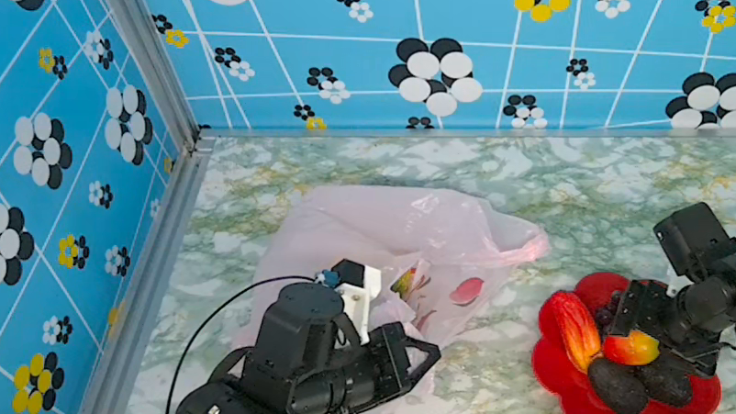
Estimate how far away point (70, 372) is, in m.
0.93
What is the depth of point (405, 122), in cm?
125.8
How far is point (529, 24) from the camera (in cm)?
109.5
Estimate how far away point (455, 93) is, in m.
1.21
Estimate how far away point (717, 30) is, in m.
1.11
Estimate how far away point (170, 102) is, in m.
1.20
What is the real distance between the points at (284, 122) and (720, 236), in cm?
83.6
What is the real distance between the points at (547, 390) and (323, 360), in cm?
38.9
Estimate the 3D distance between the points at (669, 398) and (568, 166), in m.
0.44
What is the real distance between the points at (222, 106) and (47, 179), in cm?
39.1
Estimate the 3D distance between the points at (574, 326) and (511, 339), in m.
0.10
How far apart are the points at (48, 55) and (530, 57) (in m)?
0.71
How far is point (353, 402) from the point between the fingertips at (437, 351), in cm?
13.0
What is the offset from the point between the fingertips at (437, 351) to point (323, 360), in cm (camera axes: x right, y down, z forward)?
-9.1, -2.9, -15.8
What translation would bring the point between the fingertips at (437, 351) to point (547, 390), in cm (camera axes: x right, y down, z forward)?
13.7, 8.3, 13.8
